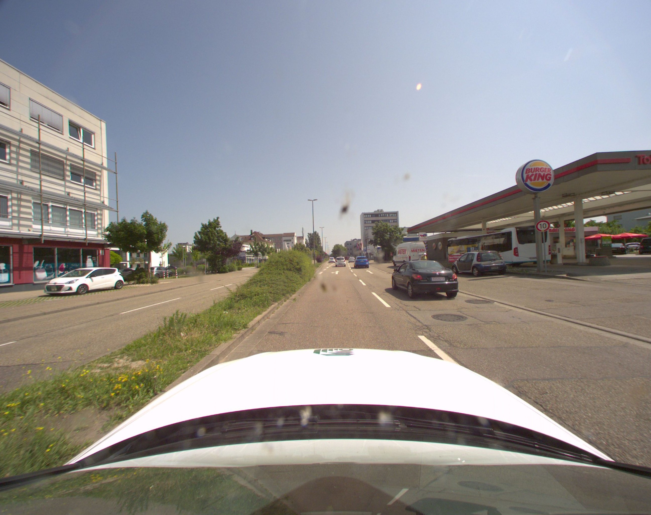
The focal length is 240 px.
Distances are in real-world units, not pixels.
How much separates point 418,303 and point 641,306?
508 centimetres

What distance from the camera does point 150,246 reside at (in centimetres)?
1908

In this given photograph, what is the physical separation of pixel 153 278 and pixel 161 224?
4536 millimetres

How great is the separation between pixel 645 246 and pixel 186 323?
43.8 meters

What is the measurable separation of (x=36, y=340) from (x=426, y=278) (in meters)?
10.0

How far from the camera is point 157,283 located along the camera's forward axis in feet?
65.6

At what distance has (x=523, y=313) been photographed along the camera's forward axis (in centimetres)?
606

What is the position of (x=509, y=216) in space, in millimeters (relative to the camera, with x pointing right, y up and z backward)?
(20908, 4544, -28298)

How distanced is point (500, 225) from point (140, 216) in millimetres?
44203

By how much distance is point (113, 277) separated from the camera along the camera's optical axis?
15945mm

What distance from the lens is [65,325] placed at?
6.81 meters

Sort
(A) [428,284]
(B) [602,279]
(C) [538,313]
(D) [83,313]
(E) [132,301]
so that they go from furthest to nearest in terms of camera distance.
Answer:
1. (E) [132,301]
2. (B) [602,279]
3. (D) [83,313]
4. (A) [428,284]
5. (C) [538,313]

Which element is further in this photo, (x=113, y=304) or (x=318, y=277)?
(x=318, y=277)

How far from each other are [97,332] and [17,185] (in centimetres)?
1816

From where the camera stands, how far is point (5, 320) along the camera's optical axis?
7.97 metres

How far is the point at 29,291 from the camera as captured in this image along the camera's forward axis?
52.1 ft

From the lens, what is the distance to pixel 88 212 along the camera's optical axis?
20135 millimetres

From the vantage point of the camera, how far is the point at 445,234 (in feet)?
131

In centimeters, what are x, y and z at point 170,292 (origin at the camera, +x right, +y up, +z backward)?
(-927, -209, -1418)

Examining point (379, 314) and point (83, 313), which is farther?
point (83, 313)

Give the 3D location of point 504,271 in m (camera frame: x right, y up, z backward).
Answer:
(10.07, -0.90, -14.05)

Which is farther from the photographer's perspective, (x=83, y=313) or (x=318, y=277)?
(x=318, y=277)

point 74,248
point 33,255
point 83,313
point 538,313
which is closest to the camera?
point 538,313
